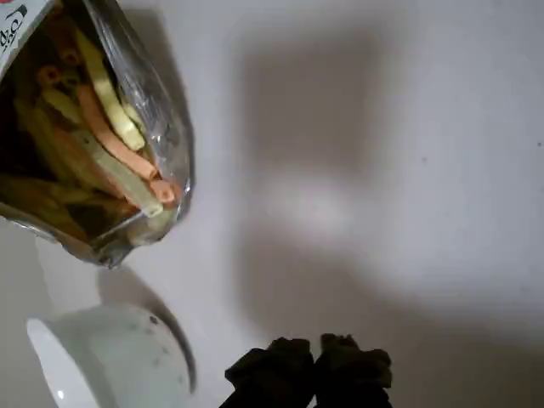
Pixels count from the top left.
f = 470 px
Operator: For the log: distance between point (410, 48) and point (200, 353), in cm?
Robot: 20
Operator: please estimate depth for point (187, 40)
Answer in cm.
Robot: 17
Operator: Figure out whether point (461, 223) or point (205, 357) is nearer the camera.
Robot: point (461, 223)
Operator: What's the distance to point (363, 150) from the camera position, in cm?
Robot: 14
